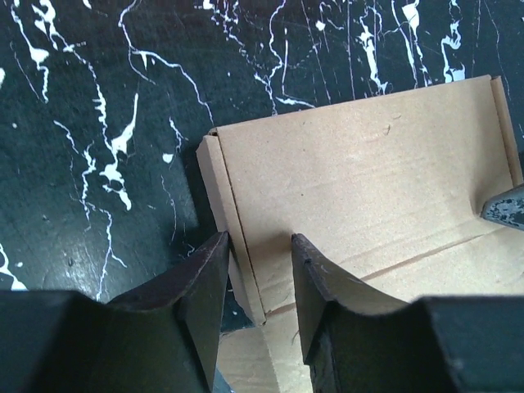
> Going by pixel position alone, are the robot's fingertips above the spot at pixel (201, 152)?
No.
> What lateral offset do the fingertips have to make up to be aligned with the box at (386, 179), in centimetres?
Roughly 6.7 centimetres to the right for the box at (386, 179).
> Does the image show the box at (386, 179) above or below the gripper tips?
In the image, the box at (386, 179) is above the gripper tips.
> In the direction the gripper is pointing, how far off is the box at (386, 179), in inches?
Approximately 1.4 inches.
